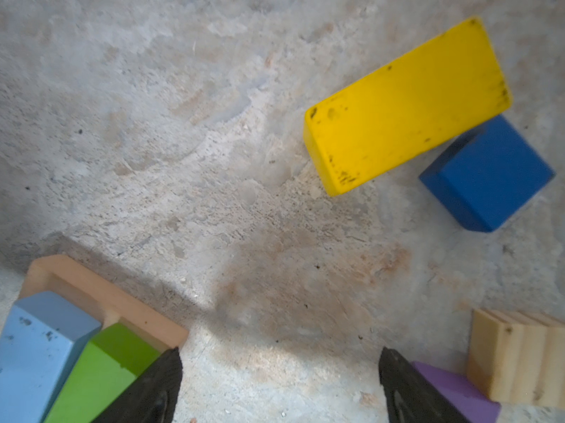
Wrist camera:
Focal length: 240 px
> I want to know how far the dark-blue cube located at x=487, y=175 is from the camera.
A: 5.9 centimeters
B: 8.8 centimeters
B
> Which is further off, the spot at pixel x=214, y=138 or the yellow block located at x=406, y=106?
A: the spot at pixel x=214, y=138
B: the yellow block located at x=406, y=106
A
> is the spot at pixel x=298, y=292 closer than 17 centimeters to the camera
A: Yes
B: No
A
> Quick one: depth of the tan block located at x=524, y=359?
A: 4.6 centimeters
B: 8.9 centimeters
B
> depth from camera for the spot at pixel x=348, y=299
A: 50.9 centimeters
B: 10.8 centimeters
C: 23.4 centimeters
B
